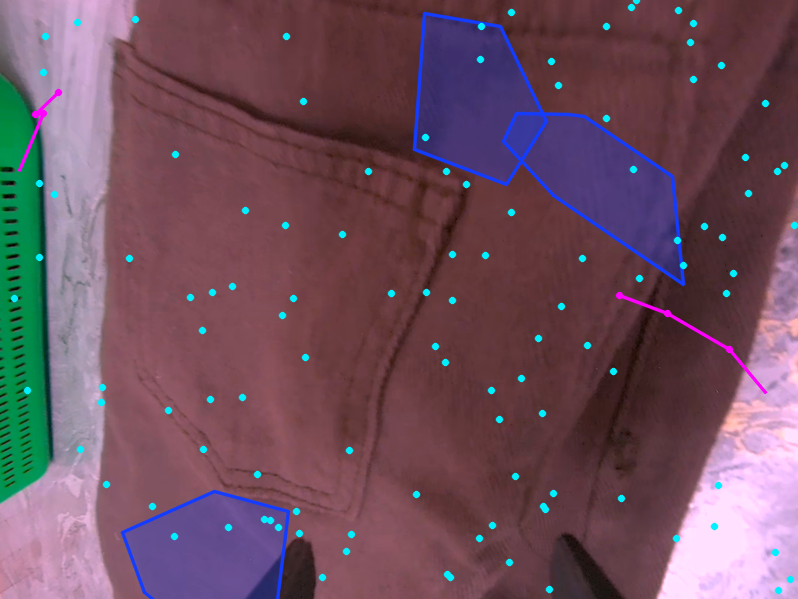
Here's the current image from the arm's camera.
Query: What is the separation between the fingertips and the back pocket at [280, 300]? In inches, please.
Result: 2.9 inches.
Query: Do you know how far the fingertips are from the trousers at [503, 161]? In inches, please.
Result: 3.3 inches.
